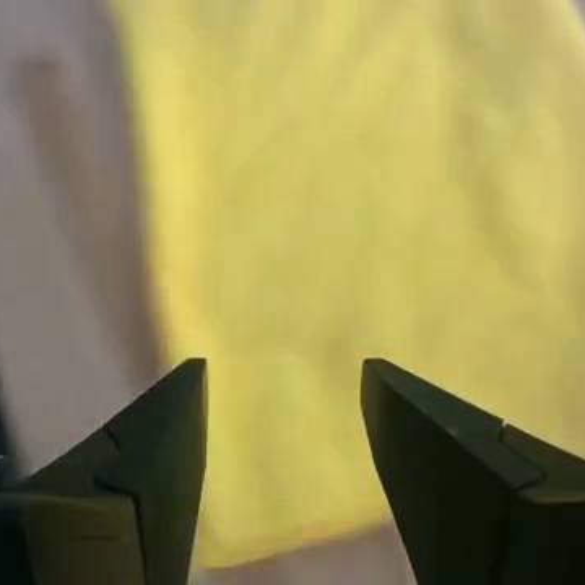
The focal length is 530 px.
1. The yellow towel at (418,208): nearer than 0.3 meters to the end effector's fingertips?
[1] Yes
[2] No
1
